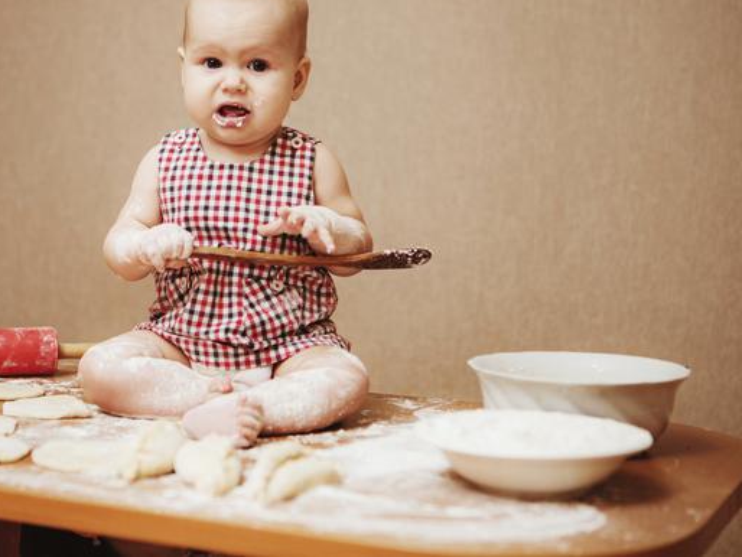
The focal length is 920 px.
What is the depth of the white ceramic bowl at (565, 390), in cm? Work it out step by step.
Edge pixels: (467, 364), (676, 401)
Actual size: about 19.3 cm
Size in pixels = sqrt((676 - 467)^2 + (401 - 364)^2) = 212 px
Depth = focal length * actual size / size in pixels = 920 * 19.3 / 212 = 83.8 cm
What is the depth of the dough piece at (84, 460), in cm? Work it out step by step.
Edge pixels: (31, 456), (135, 458)
Actual size: about 9.3 cm
Size in pixels = sqrt((135 - 31)^2 + (458 - 456)^2) = 104 px
Depth = focal length * actual size / size in pixels = 920 * 9.3 / 104 = 82.3 cm
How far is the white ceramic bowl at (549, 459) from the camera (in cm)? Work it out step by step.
Edge pixels: (419, 432), (653, 443)
Actual size: about 18.5 cm
Size in pixels = sqrt((653 - 419)^2 + (443 - 432)^2) = 234 px
Depth = focal length * actual size / size in pixels = 920 * 18.5 / 234 = 72.7 cm
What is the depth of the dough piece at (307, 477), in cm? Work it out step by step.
Edge pixels: (263, 497), (339, 470)
Actual size: about 6.6 cm
Size in pixels = sqrt((339 - 263)^2 + (497 - 470)^2) = 81 px
Depth = focal length * actual size / size in pixels = 920 * 6.6 / 81 = 75.0 cm
